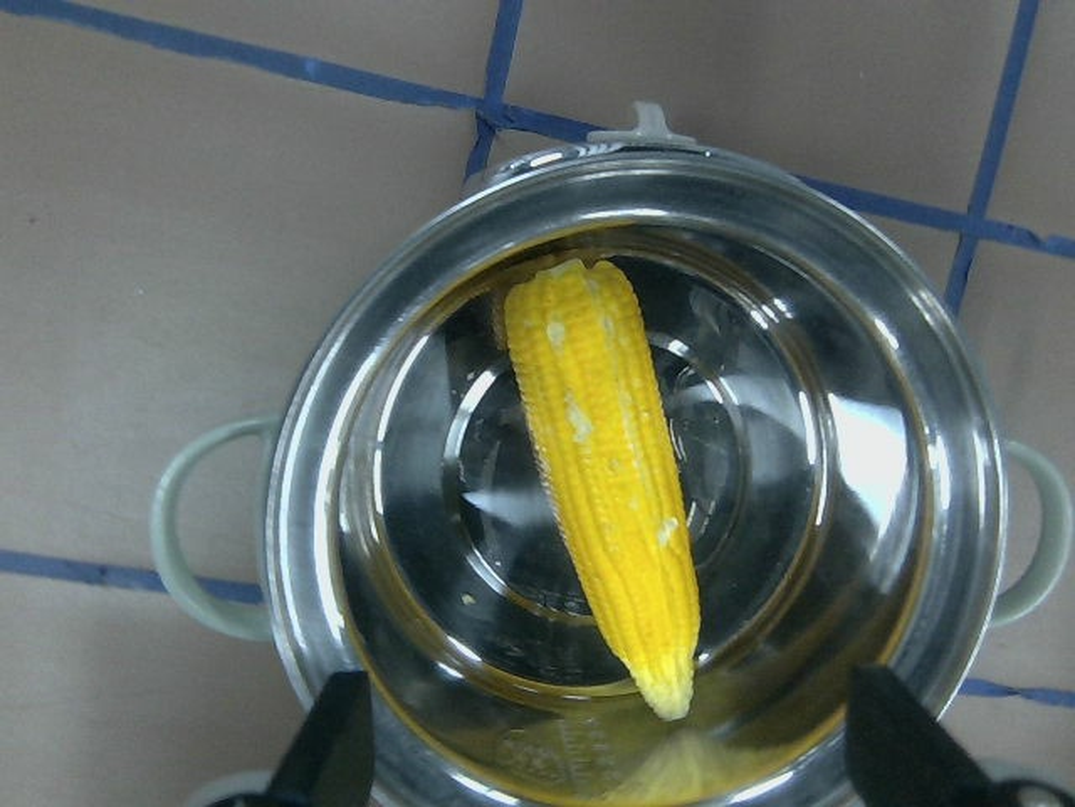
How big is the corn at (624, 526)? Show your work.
True size ≈ 18.5 cm
Edge pixels: (557, 267), (674, 718)
Apparent size = √((674 - 557)² + (718 - 267)²) = 466 px
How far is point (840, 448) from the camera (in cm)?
31.1
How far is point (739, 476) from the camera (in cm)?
34.5
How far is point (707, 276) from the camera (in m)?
0.291
